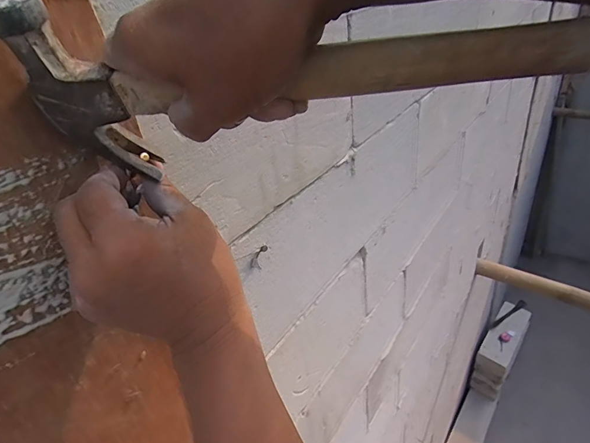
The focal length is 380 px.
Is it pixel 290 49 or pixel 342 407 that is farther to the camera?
pixel 342 407

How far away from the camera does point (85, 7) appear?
239 millimetres

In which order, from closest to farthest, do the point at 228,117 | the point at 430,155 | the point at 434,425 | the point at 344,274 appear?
1. the point at 228,117
2. the point at 344,274
3. the point at 430,155
4. the point at 434,425

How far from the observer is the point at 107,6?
10.10 inches

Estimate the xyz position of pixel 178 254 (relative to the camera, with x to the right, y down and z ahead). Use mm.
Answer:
(-70, 19, 236)

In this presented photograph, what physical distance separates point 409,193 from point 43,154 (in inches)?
29.12

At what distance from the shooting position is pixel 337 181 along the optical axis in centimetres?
57.1

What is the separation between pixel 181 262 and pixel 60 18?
0.539 feet

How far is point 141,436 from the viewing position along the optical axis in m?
0.384

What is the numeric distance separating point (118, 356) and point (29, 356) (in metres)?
0.070

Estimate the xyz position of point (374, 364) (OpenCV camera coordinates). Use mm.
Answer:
(199, 354, 959)

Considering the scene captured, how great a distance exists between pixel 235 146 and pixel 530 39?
0.270 meters

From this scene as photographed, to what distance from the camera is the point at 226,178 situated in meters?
0.389

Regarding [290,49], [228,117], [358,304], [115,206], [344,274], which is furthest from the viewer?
[358,304]

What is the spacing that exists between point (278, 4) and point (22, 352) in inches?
11.01

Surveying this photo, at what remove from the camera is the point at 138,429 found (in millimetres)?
378

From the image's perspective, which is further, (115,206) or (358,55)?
(115,206)

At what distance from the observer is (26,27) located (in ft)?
0.617

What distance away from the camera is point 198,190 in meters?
0.365

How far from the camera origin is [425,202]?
952 mm

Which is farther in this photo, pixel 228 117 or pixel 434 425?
pixel 434 425

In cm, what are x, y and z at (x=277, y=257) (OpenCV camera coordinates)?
(-2.2, 4.6, 50.0)

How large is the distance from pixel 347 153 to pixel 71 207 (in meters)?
0.403
